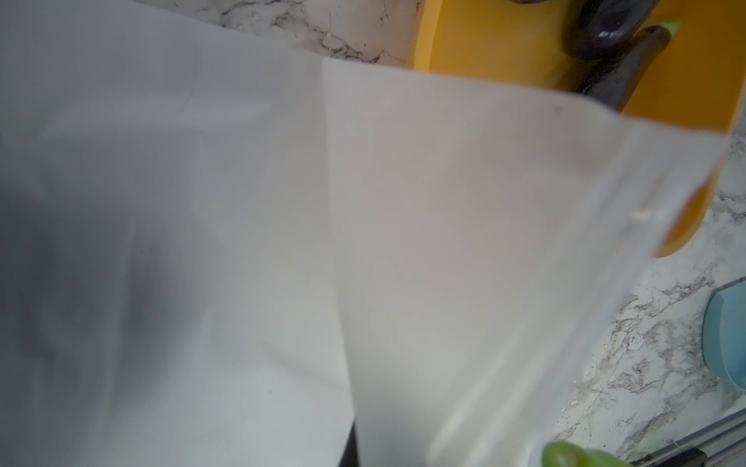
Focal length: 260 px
> Describe the move, relative to the hand, that would put the fingertips at the yellow bin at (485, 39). Tell me briefly.
Travel 3.4 in right, 4.9 in up and 7.3 in forward.
> what's the forward distance to the dark eggplant at (599, 26) from the fingertips along the approach axis
Tell me briefly.
Roughly 7.2 in ahead of the tips.
> Must the jaws be moved left so they line up with the dark eggplant at (599, 26)?
No
